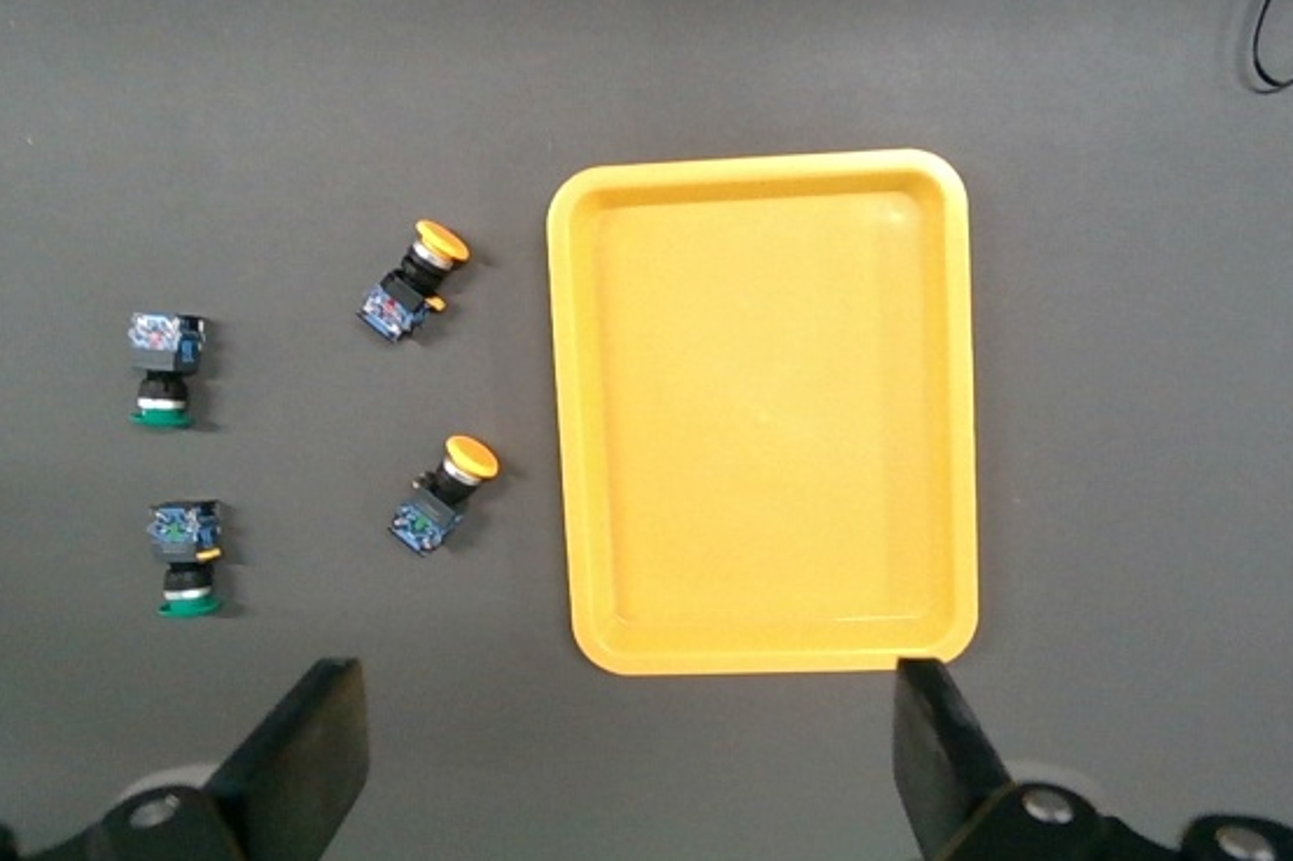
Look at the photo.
### Quick one: is the yellow tray under 660 millimetres wide?
(a) No
(b) Yes
b

### I'd like the distance from the camera to the yellow tray.
(a) 1678 millimetres
(b) 2794 millimetres
(c) 605 millimetres
(d) 1007 millimetres
c

